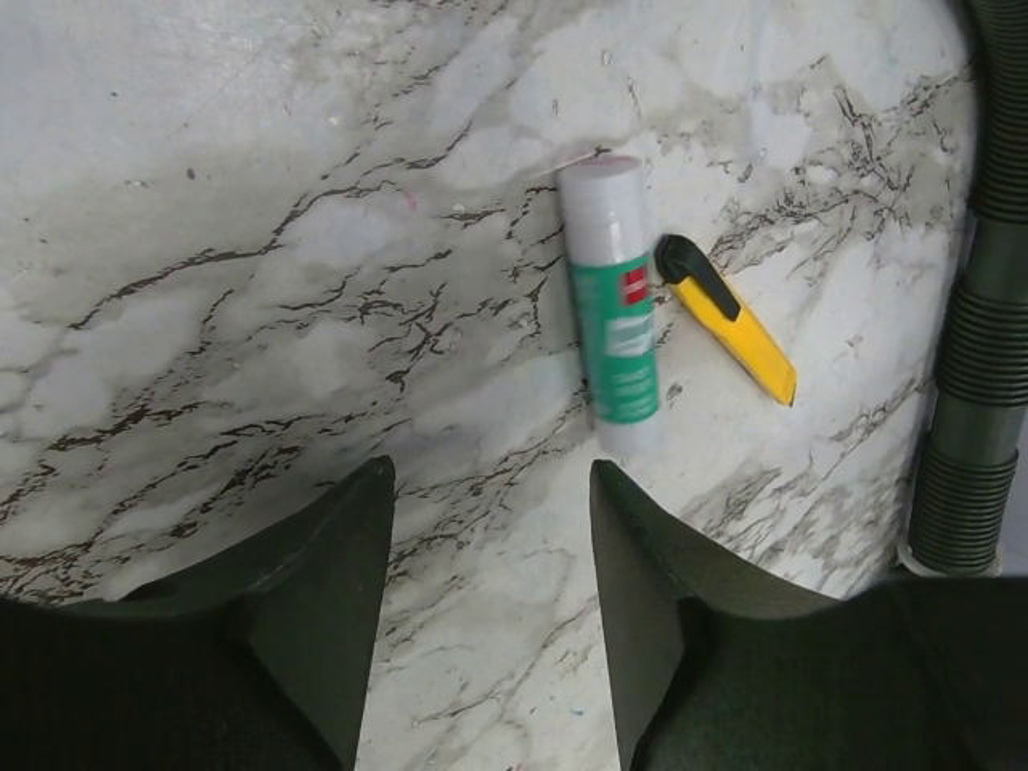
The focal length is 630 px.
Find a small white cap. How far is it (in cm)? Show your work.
Location: (601, 188)
Opposite edges: (597, 158), (611, 261)
Size in the image = √((611 - 597)² + (261 - 158)²) = 104 px
True size ≈ 2.6 cm
Depth = focal length · true size / size in the image = 630 · 2.6 / 104 = 15.8 cm
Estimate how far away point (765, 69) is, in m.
0.186
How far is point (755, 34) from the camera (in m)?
0.179
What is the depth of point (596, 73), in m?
0.151
